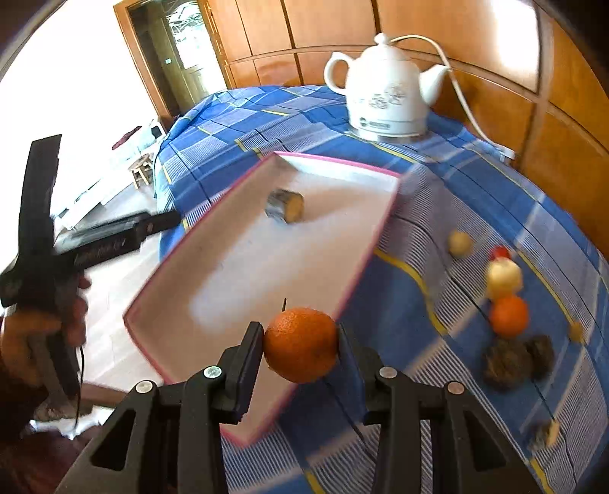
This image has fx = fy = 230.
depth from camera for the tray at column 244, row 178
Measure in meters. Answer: 0.289 metres
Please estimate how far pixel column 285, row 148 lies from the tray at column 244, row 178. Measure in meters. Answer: 0.131 metres
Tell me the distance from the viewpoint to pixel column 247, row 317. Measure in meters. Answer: 0.203 metres
